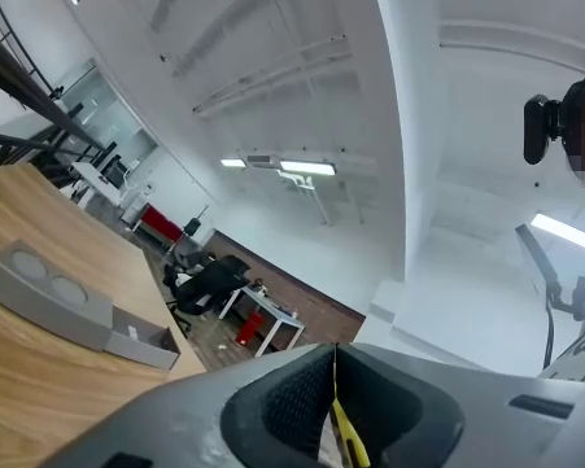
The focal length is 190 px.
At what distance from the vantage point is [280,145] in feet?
13.355

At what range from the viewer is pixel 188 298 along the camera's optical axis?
175.1 cm

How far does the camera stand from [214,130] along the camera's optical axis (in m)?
5.208

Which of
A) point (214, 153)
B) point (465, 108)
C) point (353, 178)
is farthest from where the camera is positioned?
point (214, 153)

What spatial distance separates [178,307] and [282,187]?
3806mm

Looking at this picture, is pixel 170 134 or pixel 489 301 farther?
pixel 170 134

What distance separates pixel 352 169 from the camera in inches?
126.04

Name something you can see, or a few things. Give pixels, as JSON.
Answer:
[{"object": "box", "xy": [53, 300]}, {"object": "yellow knife", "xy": [350, 441]}]

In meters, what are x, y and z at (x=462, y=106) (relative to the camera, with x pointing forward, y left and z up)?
(1.377, -1.679, 1.396)

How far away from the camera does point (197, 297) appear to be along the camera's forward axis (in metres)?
1.777

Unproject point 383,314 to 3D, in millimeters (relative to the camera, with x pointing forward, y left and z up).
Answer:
(2527, -1309, -1194)

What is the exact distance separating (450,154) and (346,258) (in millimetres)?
2437

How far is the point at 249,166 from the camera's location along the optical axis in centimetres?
441.0

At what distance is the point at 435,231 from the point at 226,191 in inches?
233.92

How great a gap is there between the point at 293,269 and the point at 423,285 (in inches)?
96.77

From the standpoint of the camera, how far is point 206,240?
613.9 centimetres

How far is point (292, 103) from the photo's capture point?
115.62 inches

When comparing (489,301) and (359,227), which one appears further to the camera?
(359,227)
